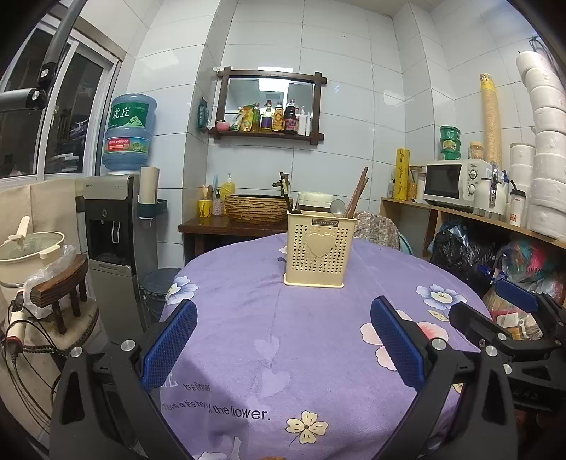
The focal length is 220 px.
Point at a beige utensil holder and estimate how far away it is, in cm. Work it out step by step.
Location: (319, 238)
Endpoints: (287, 247), (349, 251)
Size in the image = sqrt((349 - 287)**2 + (251 - 247)**2) = 62 px
Physical size ~ 12.9 cm
Depth = focal length * physical size / size in the image = 220 * 12.9 / 62 = 45.8 cm
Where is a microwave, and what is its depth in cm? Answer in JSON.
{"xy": [452, 181], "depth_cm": 84.6}
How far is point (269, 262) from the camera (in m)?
0.568
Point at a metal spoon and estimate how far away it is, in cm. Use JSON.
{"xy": [336, 206], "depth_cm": 46.7}
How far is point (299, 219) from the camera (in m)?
0.417
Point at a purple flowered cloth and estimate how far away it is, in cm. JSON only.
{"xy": [279, 369], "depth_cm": 22.5}
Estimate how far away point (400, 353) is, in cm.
7.3
